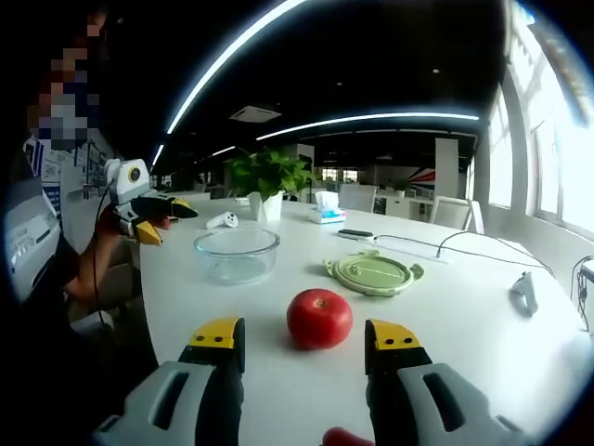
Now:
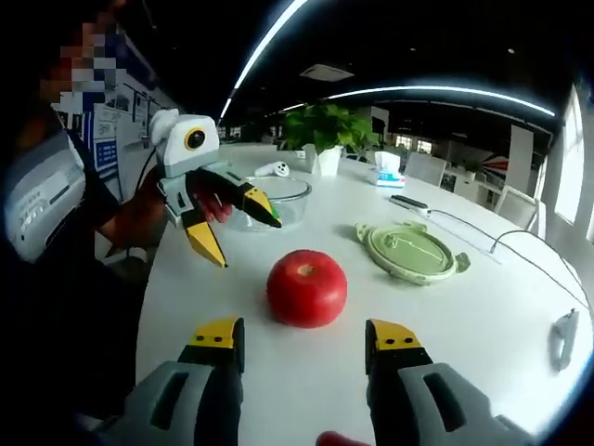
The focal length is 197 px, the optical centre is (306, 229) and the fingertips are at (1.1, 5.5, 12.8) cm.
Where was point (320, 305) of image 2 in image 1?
[335, 328]
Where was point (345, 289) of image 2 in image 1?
[351, 312]
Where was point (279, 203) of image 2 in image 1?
[252, 256]
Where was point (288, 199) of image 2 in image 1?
[259, 252]
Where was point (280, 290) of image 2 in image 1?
[302, 323]
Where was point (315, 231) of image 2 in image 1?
[288, 275]
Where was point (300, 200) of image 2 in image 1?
[270, 252]
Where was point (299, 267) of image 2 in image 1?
[313, 302]
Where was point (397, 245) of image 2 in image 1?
[361, 272]
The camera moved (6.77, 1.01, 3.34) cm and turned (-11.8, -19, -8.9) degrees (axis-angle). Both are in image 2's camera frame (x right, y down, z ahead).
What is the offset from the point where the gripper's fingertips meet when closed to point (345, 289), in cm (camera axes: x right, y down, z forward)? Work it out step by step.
In image 1: (351, 312)
Lens distortion: small
Corrected for the turn = (351, 312) rotated by (11.8, 19, 8.9) degrees = (410, 286)
Disparity in x = 410 - 345 = 65 px
Pixels from centre = 410 - 306 = 104 px
Depth = (focal length * move right - pixels from centre * move ahead) / disparity = (197 * 6.77 - 104 * 3.34) / 65 = (1333.69 - 347.36) / 65 = 986.33 / 65 = 15.2 cm
Right of the camera ~ 3.1 cm
Down from the camera ~ 4.8 cm
From the fingertips = (right, down, depth) - fingertips = (3.1, 4.8, 15.2) - (1.1, 5.5, 12.8) = (2.0, -0.7, 2.4) cm
Between the fingers? no
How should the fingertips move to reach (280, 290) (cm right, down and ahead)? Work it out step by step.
In image 1: (302, 323)
Lens distortion: small
Corrected for the turn = (302, 323) rotated by (11.8, 19, 8.9) degrees = (356, 283)
Disparity in x = 356 - 280 = 76 px
Pixels from centre = 356 - 306 = 50 px
Depth = (focal length * move right - pixels from centre * move ahead) / disparity = (197 * 6.77 - 50 * 3.34) / 76 = (1333.69 - 167) / 76 = 1166.69 / 76 = 15.4 cm
Right of the camera ~ -2.1 cm
Down from the camera ~ 5.0 cm
From the fingertips = (right, down, depth) - fingertips = (-2.1, 5.0, 15.4) - (1.1, 5.5, 12.8) = (-3.2, -0.5, 2.6) cm
Between the fingers? no
